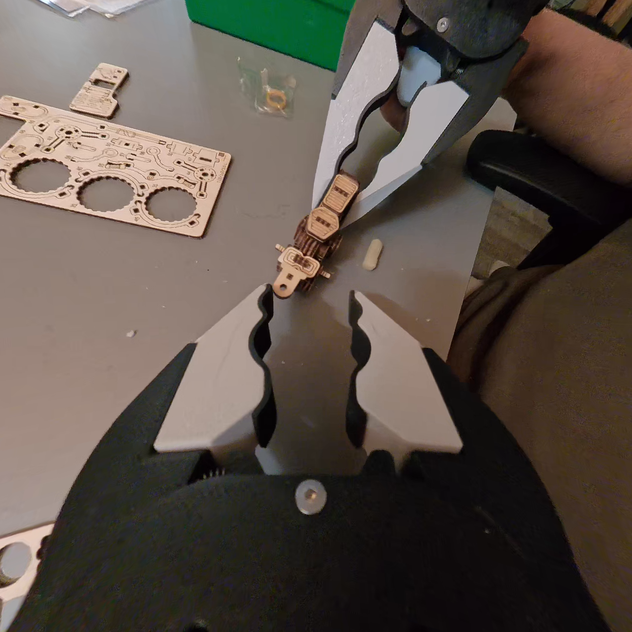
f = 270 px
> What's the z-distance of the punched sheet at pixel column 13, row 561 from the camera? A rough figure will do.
11 centimeters
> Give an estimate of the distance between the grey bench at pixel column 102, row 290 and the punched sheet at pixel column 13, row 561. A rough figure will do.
13 centimeters
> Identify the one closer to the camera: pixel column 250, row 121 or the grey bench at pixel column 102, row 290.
The grey bench at pixel column 102, row 290
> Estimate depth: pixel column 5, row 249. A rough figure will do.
16 centimeters
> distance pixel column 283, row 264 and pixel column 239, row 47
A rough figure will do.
31 centimeters
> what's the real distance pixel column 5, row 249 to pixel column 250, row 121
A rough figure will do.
21 centimeters
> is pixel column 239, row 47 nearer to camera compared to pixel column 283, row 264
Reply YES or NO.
NO
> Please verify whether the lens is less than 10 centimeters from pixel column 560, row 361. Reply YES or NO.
NO
